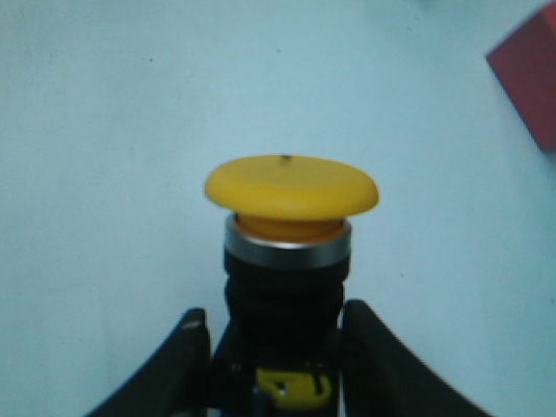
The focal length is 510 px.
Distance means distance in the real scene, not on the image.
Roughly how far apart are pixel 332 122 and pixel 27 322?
184 mm

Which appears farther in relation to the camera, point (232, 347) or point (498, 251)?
point (498, 251)

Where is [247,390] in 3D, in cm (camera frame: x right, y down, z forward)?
(-0.5, 2.8, 8.0)

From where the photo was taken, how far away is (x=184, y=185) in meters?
0.26

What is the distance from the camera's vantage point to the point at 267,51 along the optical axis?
27.2 cm

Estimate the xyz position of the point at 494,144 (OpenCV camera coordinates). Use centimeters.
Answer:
(11.5, -3.4, 27.5)

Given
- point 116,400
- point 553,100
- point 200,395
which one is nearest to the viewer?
point 116,400

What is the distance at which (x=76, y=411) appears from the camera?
0.827 feet

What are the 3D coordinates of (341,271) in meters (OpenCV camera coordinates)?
(0.013, 0.013, 0.104)

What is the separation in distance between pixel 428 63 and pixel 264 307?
0.22 meters

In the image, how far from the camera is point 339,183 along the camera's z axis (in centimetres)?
10.5

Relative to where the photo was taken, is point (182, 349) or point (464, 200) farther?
point (464, 200)

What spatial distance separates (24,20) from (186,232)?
0.455ft

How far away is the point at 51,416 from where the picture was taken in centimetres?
25.1

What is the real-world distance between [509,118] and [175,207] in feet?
0.60

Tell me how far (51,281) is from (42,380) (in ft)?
0.16

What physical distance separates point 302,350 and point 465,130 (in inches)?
8.53

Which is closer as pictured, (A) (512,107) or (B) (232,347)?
(B) (232,347)

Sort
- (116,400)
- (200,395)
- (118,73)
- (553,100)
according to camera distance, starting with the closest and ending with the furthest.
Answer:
(116,400), (200,395), (553,100), (118,73)

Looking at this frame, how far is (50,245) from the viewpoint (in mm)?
257

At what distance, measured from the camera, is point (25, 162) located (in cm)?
26.0

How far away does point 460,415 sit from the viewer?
2.76 inches

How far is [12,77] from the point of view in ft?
0.86
